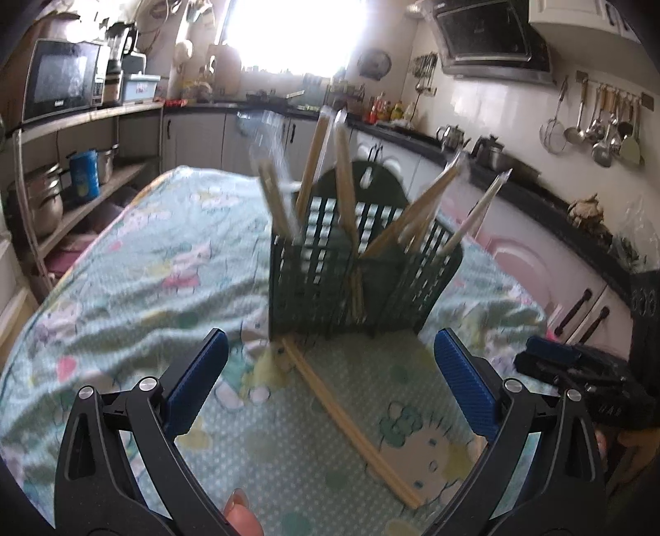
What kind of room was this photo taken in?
It was taken in a kitchen.
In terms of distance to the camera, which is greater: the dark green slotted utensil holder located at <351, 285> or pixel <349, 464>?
The dark green slotted utensil holder located at <351, 285>.
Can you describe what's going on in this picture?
A gripper with blue-padded fingers faces a dark green slotted basket holding wrapped chopsticks, with more chopsticks lying in front of it on a cartoon-print cloth in a kitchen.
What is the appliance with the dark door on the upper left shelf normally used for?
Heating up food
